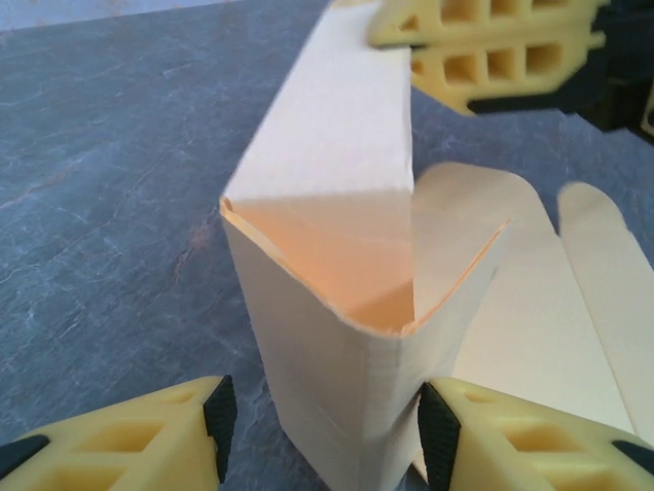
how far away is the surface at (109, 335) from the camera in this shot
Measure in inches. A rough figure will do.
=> It's about 7 in away.
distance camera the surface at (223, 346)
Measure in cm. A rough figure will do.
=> It's about 17 cm away.
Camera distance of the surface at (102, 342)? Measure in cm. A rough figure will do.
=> Maybe 17 cm.
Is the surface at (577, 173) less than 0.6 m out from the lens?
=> Yes
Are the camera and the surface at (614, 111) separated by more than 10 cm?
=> Yes
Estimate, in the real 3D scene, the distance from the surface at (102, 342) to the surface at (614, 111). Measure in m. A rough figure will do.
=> Close to 0.22 m.
